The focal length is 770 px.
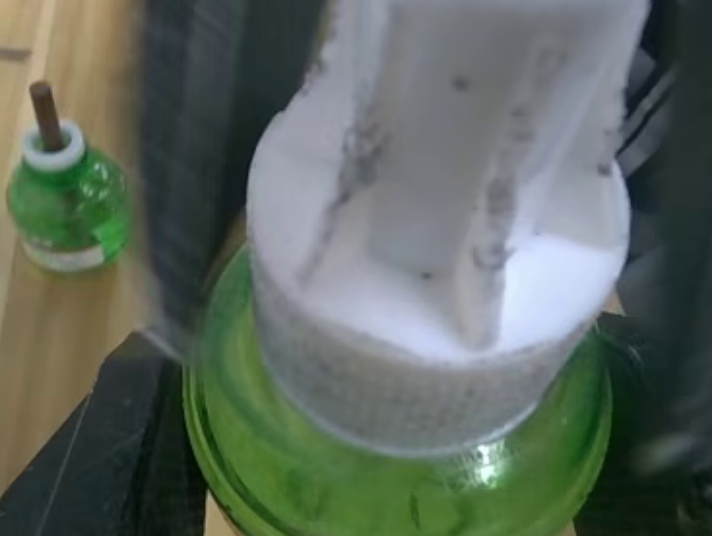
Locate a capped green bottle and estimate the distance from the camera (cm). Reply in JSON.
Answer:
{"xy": [404, 449], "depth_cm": 6.5}

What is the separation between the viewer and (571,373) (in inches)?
2.63

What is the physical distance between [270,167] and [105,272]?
0.791ft

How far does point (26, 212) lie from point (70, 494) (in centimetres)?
21.3

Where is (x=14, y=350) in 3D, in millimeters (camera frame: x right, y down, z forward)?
(-119, 29, 260)

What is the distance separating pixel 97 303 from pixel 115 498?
226 millimetres

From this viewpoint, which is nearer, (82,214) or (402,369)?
(402,369)

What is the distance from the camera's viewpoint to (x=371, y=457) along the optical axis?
2.63 inches

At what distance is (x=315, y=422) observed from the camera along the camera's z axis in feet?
0.213

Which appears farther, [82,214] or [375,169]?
[82,214]

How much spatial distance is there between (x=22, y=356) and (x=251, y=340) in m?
0.224

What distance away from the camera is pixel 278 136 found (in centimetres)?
5.7

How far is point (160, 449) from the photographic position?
0.213ft

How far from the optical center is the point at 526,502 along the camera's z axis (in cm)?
6.5

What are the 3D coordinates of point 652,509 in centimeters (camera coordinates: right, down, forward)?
(2.6, 2.1, 6.7)

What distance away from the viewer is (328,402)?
6.3 centimetres

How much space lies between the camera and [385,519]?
0.068 meters
